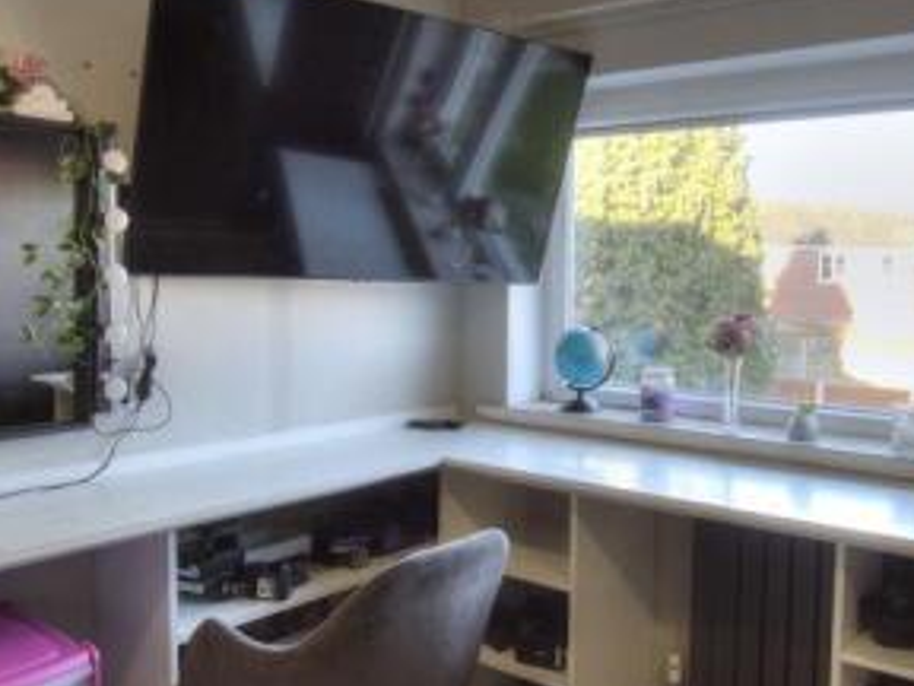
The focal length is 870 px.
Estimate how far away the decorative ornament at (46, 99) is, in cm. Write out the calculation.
Opposite edges: (10, 104), (75, 116)
Actual size ≈ 14.0 cm
Size in the image = sqrt((75 - 10)^2 + (116 - 104)^2) = 66 px
Depth = focal length * actual size / size in the image = 870 * 14.0 / 66 = 184.5 cm
